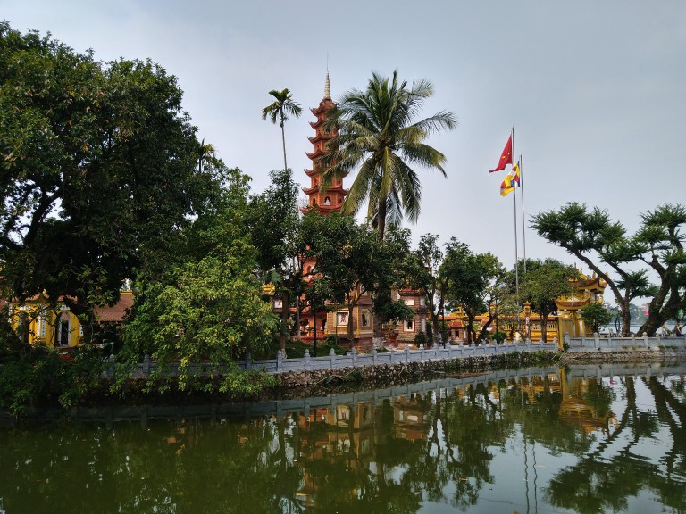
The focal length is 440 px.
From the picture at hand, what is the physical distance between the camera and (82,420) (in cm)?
1270

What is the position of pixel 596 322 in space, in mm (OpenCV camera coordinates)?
(19163, 4968, 33250)

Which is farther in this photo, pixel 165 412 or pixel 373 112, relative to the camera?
pixel 373 112

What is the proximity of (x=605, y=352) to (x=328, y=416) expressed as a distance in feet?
76.5

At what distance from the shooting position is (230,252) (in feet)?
45.0

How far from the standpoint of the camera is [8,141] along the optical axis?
9.62 m

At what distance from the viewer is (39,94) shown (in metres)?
10.8

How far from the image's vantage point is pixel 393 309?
2033cm

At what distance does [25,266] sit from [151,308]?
3703 mm

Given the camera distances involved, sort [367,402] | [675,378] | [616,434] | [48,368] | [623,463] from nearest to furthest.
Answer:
[623,463] → [616,434] → [48,368] → [367,402] → [675,378]

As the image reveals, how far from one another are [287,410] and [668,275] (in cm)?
2726

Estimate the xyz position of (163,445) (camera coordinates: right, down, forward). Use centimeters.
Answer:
(-417, 440, 1023)

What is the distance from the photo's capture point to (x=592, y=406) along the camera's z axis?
1399cm

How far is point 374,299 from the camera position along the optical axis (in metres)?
21.1

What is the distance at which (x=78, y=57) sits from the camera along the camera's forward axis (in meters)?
12.9

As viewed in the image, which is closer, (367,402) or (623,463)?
(623,463)

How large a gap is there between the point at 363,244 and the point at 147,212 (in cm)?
799

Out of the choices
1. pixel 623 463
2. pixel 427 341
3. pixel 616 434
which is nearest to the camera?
pixel 623 463

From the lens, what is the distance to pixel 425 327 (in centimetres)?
3522

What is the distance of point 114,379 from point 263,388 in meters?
4.71

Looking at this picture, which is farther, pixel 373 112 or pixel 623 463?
pixel 373 112

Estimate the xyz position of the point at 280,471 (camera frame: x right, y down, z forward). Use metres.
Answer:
(-1.20, 4.16, 8.51)

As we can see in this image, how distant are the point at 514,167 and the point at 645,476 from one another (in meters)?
24.3
